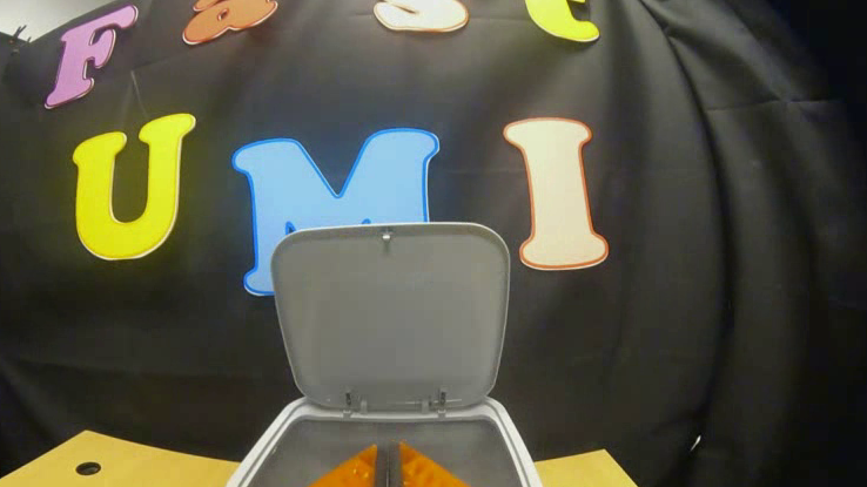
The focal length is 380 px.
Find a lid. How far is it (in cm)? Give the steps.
Pixel: (392, 289)
Edges: (280, 319), (505, 314)
Size in the image = √((505 − 280)² + (319 − 314)²) = 225 px
Real size ≈ 20.6 cm
Depth = focal length × real size / size in the image = 380 × 20.6 / 225 = 34.8 cm
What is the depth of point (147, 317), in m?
0.584
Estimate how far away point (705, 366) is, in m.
0.578
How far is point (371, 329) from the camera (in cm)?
33.7
